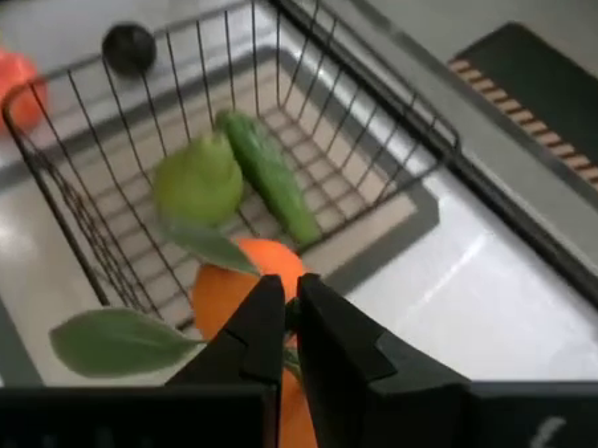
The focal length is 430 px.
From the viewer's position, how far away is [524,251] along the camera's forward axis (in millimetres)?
448

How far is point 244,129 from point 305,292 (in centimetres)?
34.8

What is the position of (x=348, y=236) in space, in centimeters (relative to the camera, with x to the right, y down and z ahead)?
(4.6, 1.2, 42.5)

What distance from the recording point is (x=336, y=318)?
0.263 feet

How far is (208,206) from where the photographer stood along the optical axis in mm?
363

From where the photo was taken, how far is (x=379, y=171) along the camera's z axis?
0.467 metres

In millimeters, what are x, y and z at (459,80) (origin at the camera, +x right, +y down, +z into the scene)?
(610, -553, 1713)

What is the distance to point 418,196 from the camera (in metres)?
0.459

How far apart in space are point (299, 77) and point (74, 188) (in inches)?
11.06

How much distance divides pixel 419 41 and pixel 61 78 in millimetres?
1634

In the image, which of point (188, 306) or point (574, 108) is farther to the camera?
point (574, 108)

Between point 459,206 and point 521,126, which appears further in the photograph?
point 521,126

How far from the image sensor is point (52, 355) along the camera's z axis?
1.078 ft

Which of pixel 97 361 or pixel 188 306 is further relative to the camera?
pixel 188 306

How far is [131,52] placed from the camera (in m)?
0.433

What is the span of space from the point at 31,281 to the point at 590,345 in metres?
0.502

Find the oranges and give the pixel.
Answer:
(245, 286)

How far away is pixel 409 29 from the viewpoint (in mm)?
1817
